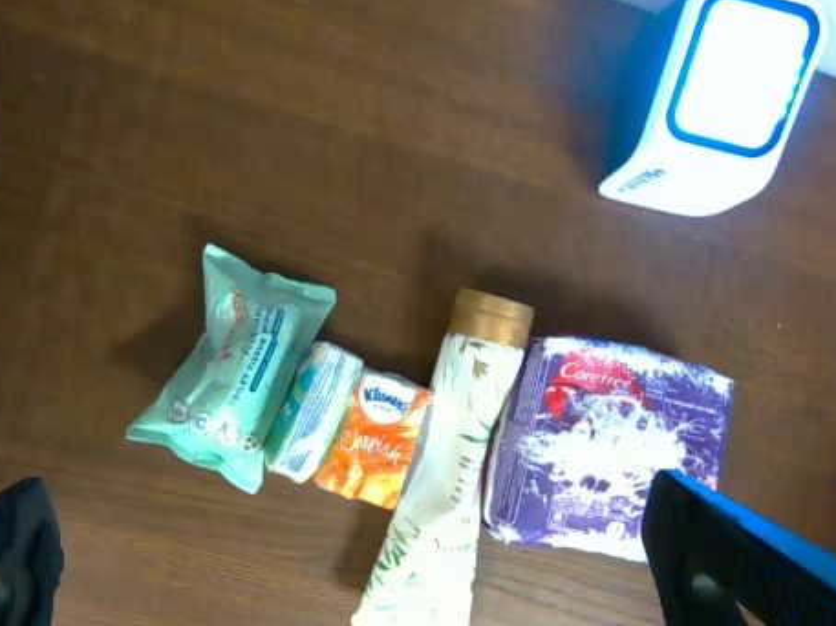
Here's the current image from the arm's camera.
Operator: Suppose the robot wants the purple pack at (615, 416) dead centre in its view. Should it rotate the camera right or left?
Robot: right
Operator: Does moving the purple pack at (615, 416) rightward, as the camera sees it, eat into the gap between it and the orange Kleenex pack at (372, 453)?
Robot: no
